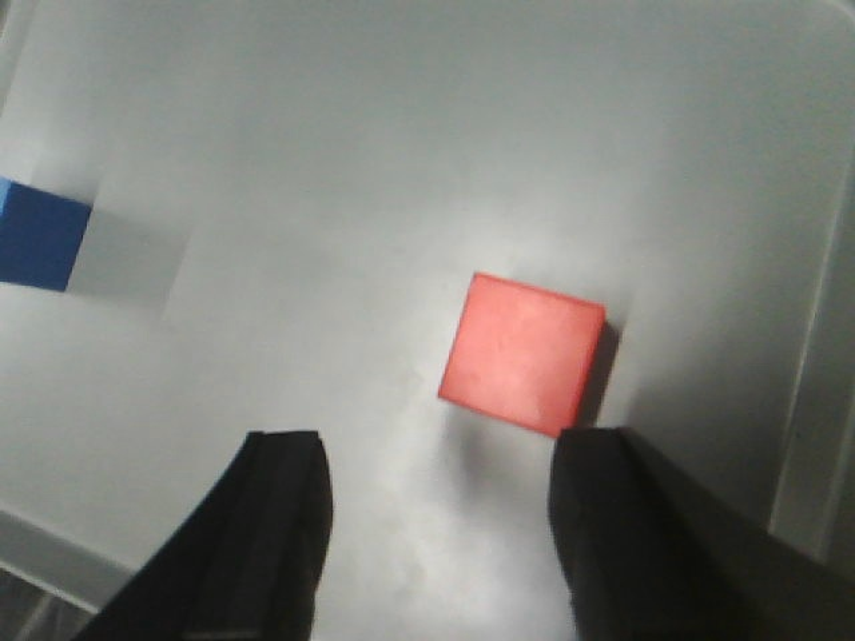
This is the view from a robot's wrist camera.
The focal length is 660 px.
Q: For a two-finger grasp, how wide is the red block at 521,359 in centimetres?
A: 3.4 centimetres
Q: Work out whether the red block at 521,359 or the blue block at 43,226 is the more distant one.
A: the blue block
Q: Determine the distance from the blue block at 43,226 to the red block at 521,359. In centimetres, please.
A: 18.8 centimetres
